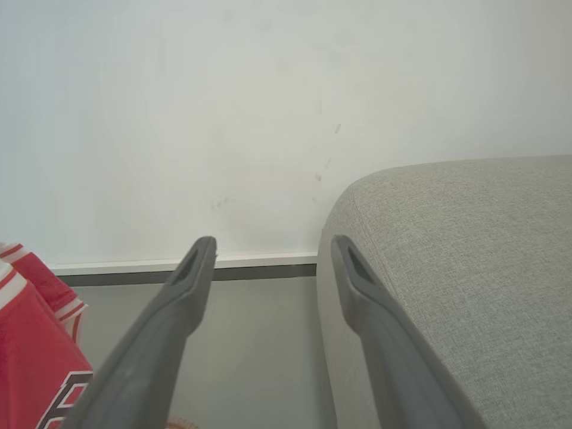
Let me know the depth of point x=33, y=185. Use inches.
21.3
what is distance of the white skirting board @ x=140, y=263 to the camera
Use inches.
25.0
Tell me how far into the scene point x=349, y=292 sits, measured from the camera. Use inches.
3.4
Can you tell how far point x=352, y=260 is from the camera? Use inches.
3.8
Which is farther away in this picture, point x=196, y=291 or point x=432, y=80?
point x=432, y=80
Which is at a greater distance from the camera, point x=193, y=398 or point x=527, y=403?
point x=193, y=398
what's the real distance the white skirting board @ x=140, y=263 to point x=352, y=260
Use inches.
25.4
